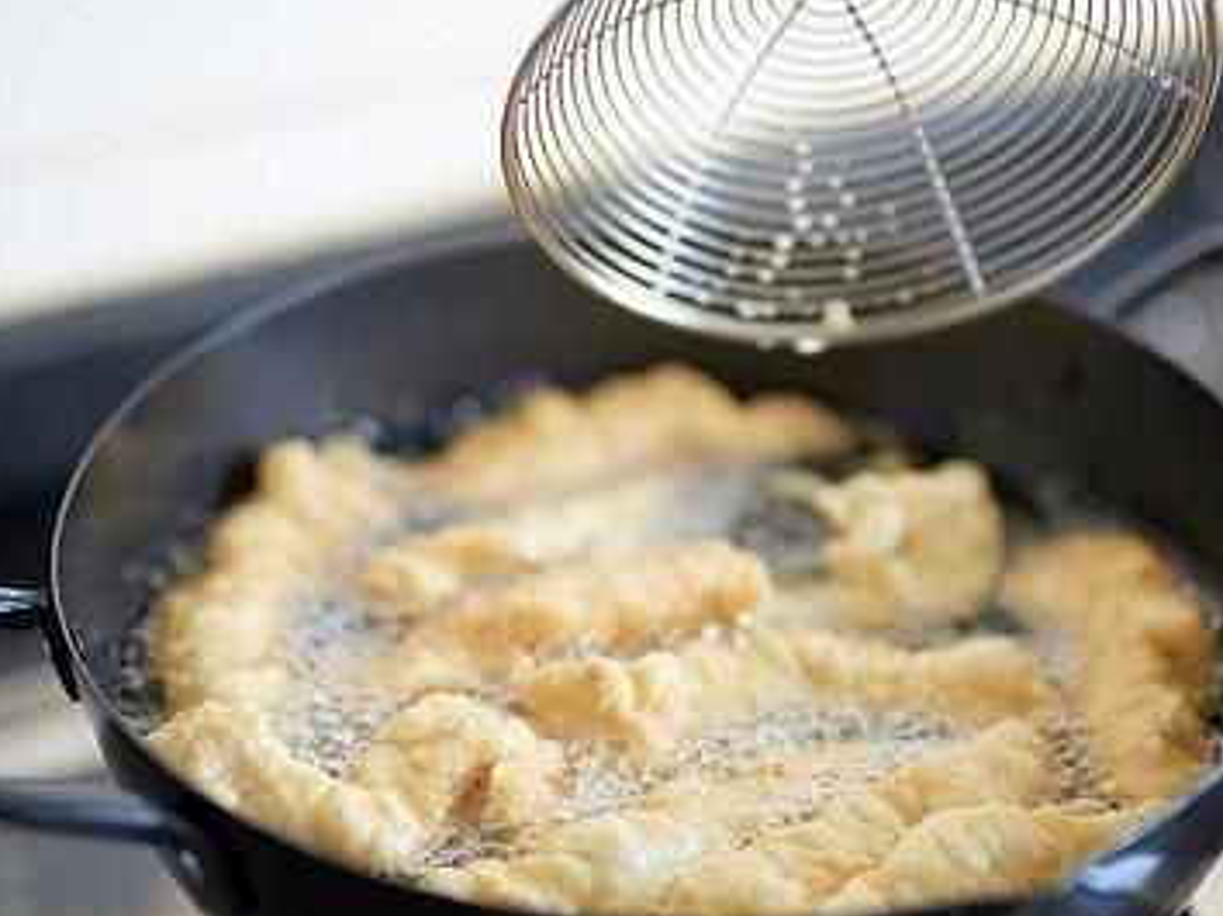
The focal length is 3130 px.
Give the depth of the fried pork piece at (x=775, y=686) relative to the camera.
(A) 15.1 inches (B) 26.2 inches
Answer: B
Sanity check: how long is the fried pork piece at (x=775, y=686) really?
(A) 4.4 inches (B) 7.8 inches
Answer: A
